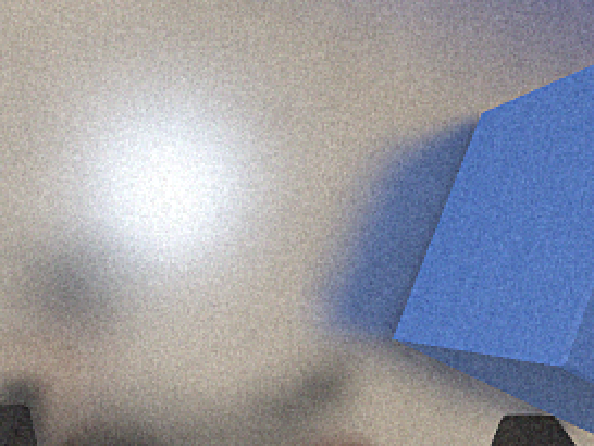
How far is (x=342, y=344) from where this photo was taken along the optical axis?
0.145 meters

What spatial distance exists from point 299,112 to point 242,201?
2.8 cm

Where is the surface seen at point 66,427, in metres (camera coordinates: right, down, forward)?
(-0.054, 0.047, 0.115)

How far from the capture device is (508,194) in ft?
0.456

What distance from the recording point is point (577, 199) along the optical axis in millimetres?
119

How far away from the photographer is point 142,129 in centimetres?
13.0

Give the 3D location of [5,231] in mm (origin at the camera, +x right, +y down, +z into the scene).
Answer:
(-66, 1, 115)

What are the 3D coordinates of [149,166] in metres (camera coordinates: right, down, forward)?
(-0.036, -0.014, 0.130)

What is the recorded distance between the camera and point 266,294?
0.138m

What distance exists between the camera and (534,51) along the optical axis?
0.586 ft

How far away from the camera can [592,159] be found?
122 millimetres

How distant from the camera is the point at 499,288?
0.125 metres

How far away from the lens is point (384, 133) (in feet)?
0.512

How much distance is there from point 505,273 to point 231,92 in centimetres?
7.8
